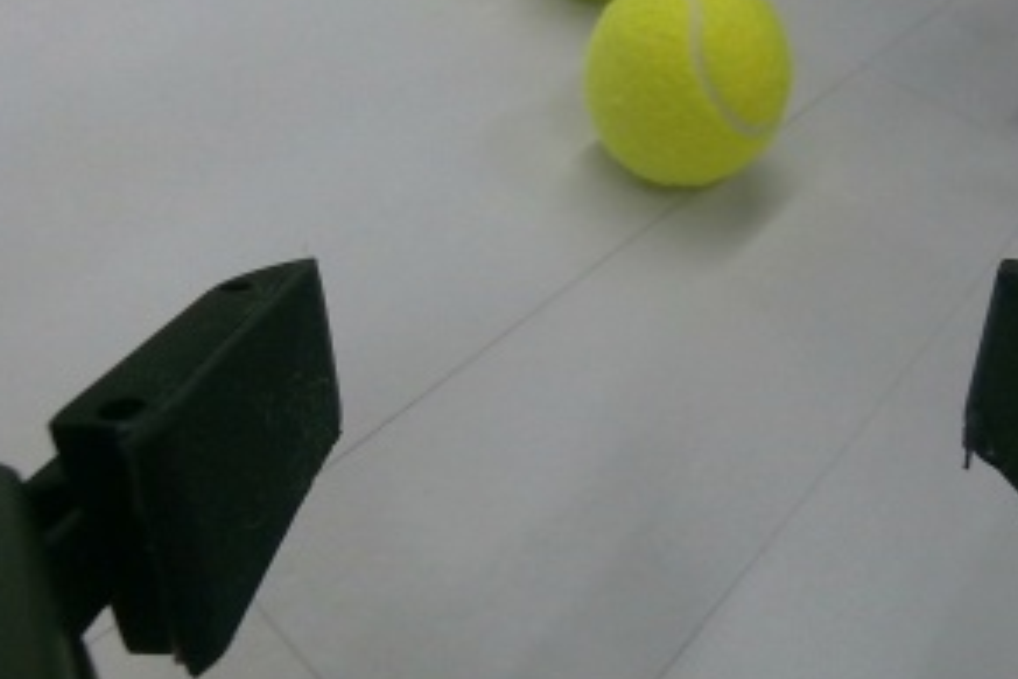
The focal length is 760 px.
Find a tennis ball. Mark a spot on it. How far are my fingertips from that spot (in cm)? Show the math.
Where the fingertips would meet: pixel (638, 331), depth ~ 10.8 cm
Tennis ball: pixel (690, 47), depth ~ 21.6 cm
Forward = object depth - fingertip depth = 21.6 - 10.8 = 10.8 cm
Right of the fingertips ~ 2.0 cm
Down from the fingertips ~ -8.6 cm
Straight-line distance = sqrt(forward**2 + right**2 + down**2) = sqrt(10.8**2 + 2.0**2 + (-8.6)**2) = 13.9 cm
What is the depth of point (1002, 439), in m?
0.092
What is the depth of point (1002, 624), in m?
0.178
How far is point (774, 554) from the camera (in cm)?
18.4
